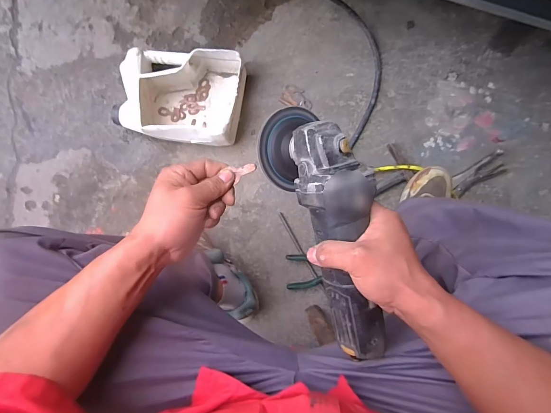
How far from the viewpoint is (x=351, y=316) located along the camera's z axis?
0.34 metres

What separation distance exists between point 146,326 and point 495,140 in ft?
2.72

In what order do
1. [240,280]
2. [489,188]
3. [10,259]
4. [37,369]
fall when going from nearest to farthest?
[37,369], [10,259], [240,280], [489,188]

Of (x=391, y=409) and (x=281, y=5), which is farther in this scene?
(x=281, y=5)

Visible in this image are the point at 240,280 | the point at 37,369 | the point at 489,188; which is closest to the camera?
the point at 37,369

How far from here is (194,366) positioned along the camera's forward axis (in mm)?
383

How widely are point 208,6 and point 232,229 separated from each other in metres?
0.58

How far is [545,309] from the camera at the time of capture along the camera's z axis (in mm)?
299

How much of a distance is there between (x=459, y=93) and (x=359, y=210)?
0.65 m

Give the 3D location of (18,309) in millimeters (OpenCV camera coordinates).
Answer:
(-261, 105, 325)

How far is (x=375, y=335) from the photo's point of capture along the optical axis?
0.34m

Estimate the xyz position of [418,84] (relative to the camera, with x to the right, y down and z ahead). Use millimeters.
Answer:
(347, -297, 779)

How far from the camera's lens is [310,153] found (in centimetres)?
31.1

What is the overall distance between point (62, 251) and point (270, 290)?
48.6 cm

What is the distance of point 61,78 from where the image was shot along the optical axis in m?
0.80

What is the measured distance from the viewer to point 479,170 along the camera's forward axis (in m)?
0.75

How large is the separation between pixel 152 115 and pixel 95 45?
231mm

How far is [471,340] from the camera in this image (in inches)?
10.71

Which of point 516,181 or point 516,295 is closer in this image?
point 516,295

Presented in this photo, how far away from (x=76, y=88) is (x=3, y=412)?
0.77 m

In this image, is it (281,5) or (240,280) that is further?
(281,5)

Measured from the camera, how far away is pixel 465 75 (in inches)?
30.44

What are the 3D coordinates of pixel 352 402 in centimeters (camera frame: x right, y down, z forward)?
(7.8, 19.8, 32.6)
